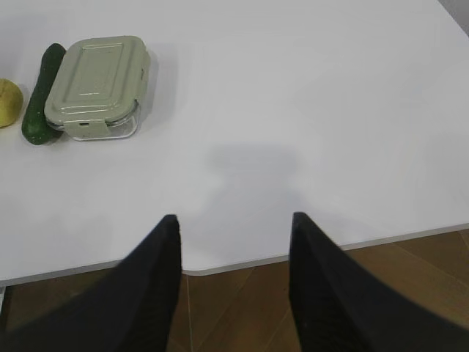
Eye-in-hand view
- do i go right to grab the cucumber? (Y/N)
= N.
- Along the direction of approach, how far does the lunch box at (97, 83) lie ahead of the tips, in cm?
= 31.5
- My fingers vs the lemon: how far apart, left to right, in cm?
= left 27.2
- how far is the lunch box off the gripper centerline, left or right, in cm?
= left 14.7
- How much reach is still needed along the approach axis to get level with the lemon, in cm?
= 34.8
